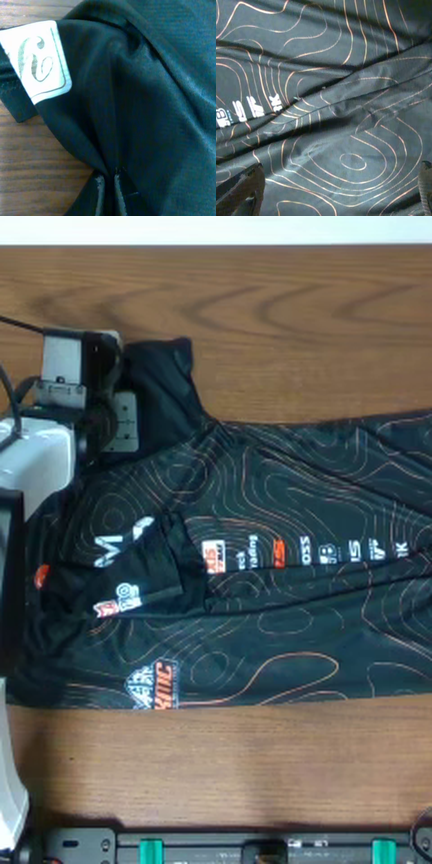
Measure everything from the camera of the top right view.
Query: point (266, 109) further from lens than the contour-lined cloth at (353, 120)
True or false?
Result: true
Query: Distance of point (277, 50) from the lens?
Result: 20.8 cm
Query: I'd like the distance from the camera to point (264, 112).
Result: 23.7 cm
Query: Depth to point (290, 115), please.
Result: 22.4 cm
Query: the depth at point (394, 153)?
Result: 19.8 cm
Query: Q: distance between point (283, 63) and the contour-lined cloth at (353, 120)?
Result: 9.5 cm
